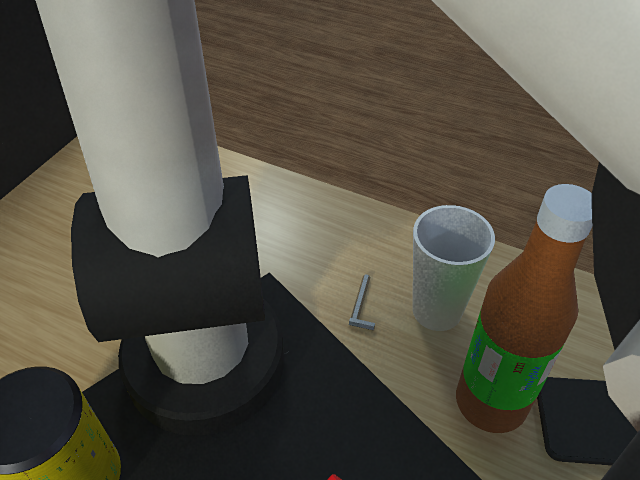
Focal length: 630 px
**Question:** What distance separates the hex key at [359, 305] from the camera?
(1) 1513 millimeters (2) 2444 millimeters (3) 580 millimeters (4) 937 millimeters
**Answer:** 3

**Question:** what is distance of the point at [578, 430] to the camera
(1) 495 millimeters (2) 329 millimeters (3) 743 millimeters (4) 1116 millimeters
**Answer:** 1

**Question:** How far from the camera would you say the cup at [445, 278] is?
(1) 77 millimeters (2) 144 millimeters (3) 500 millimeters (4) 268 millimeters
**Answer:** 3

**Question:** depth of the point at [569, 123]
(1) 155 millimeters (2) 69 millimeters (3) 234 millimeters (4) 103 millimeters
**Answer:** 1

**Question:** Work out whether the bottle at [526, 316] or the point at [468, 417] is the more distant one.
(1) the point at [468, 417] (2) the bottle at [526, 316]
**Answer:** 1

**Question:** ok so the point at [419, 317] and the point at [626, 294], which one is further away from the camera in this shot
(1) the point at [419, 317] (2) the point at [626, 294]
**Answer:** 1

**Question:** For the point at [603, 186] and the point at [591, 286], whose distance to the camera is larger?
(1) the point at [591, 286] (2) the point at [603, 186]
**Answer:** 1

**Question:** The cup at [445, 278] from the point at [591, 286], distance?
(1) 107 millimeters (2) 189 millimeters
**Answer:** 2

